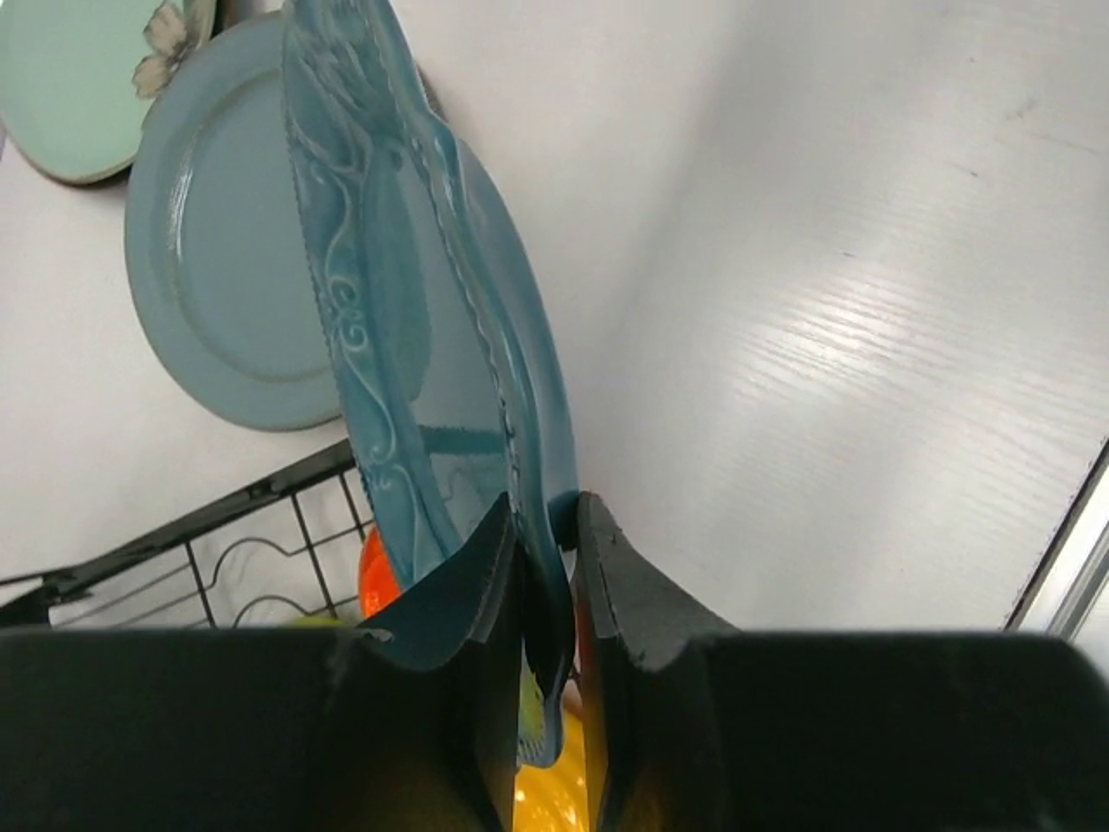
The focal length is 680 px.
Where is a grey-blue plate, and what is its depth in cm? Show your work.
Location: (217, 269)
Opposite edges: (191, 58), (246, 425)
Apparent span = sqrt((246 - 191)^2 + (425 - 58)^2) = 371 px
Physical span ≈ 20.7 cm
Depth = focal length * physical span / apparent span = 680 * 20.7 / 371 = 37.9 cm
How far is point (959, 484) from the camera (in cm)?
28.9
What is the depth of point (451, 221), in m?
0.125
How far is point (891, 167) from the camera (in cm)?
29.3
